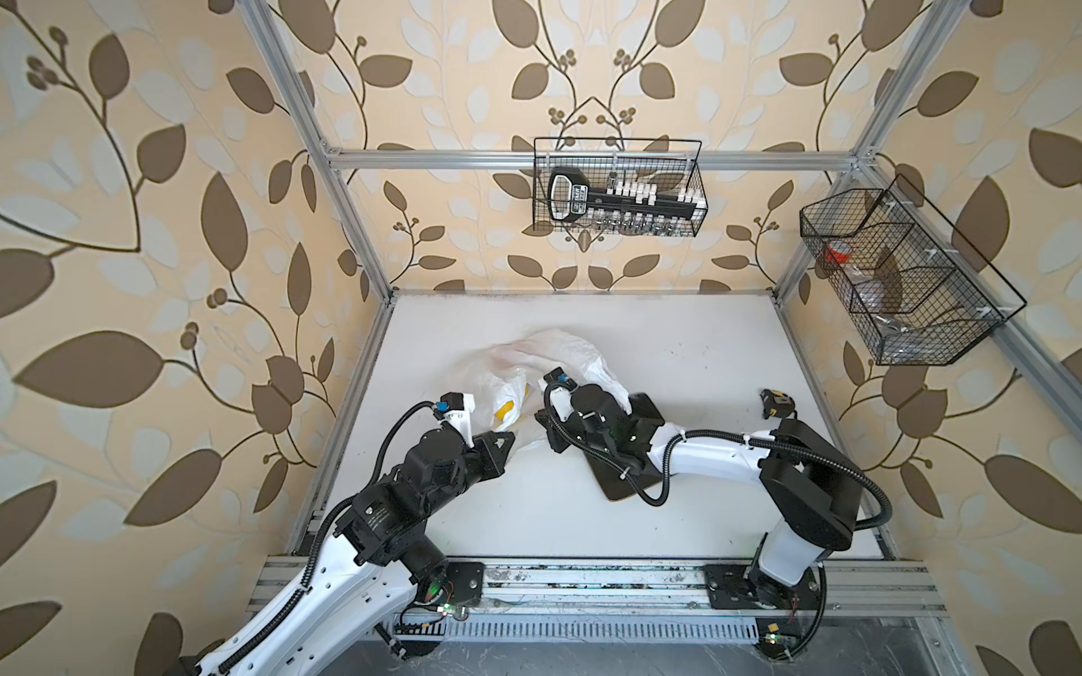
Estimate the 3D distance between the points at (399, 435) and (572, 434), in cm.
29.2
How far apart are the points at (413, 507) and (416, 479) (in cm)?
5.0
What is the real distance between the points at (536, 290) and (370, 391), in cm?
53.8
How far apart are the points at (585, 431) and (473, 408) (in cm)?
18.6
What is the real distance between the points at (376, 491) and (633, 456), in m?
0.363
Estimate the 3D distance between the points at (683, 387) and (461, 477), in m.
0.686
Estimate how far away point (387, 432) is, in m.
0.677
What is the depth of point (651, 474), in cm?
63.6
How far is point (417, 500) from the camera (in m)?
0.528
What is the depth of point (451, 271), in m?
1.211
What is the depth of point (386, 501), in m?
0.529
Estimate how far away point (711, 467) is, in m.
0.548
